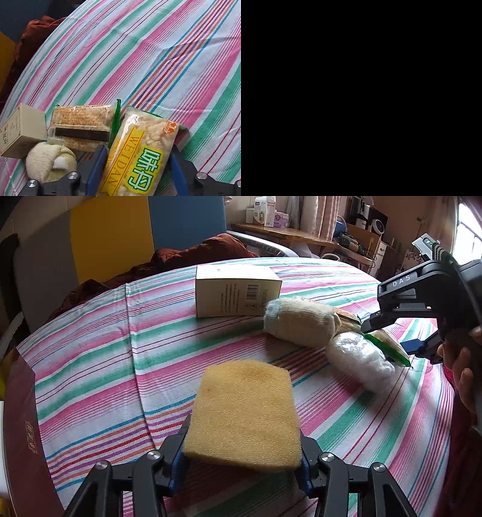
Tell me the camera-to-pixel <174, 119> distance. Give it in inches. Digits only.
5.0

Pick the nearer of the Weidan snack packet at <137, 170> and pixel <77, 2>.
Weidan snack packet at <137, 170>

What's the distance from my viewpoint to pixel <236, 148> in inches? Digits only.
3.5

